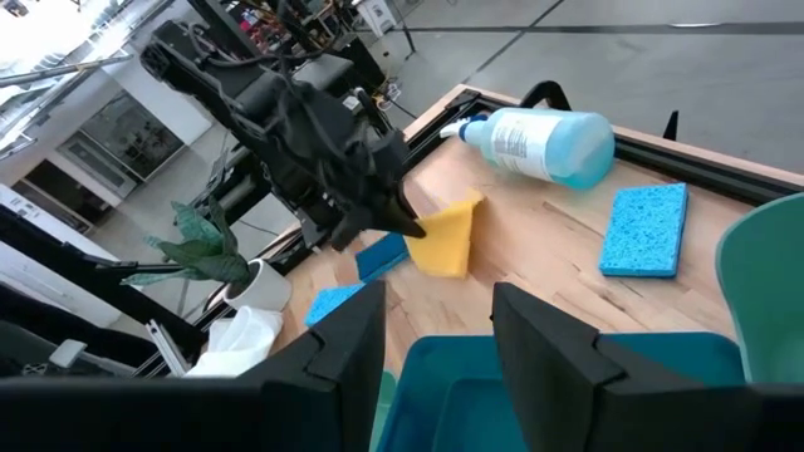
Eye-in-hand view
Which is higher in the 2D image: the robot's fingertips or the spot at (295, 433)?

The robot's fingertips

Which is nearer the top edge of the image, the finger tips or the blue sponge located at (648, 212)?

The blue sponge located at (648, 212)

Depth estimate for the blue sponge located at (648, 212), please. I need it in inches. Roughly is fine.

About 16 in

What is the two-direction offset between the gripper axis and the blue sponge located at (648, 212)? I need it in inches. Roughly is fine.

Right: 9 in, down: 3 in

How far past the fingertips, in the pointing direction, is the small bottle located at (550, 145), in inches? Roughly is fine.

About 15 in

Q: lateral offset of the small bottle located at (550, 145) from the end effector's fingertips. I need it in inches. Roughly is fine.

Right: 6 in

